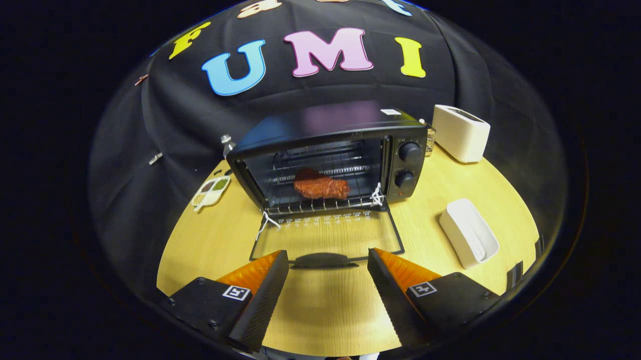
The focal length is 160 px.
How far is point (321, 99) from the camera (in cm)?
61.1
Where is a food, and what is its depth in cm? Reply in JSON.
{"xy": [314, 185], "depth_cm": 28.1}
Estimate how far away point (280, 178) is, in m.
0.38
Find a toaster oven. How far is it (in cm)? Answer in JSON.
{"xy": [372, 134], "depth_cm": 20.9}
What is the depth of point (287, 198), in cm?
35.2
